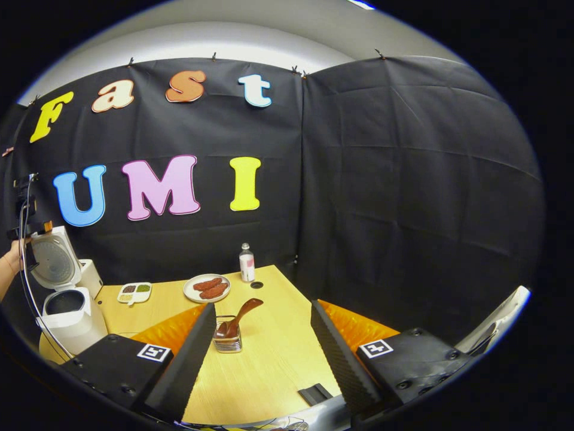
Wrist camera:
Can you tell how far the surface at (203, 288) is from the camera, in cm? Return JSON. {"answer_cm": 68.5}
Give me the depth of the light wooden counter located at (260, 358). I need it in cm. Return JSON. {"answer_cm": 36.7}
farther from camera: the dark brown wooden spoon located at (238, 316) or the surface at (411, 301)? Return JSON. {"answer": "surface at (411, 301)"}
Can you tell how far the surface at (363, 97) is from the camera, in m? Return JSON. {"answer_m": 0.786}
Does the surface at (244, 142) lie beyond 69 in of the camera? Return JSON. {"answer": false}
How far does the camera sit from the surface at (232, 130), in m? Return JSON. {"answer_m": 0.905}
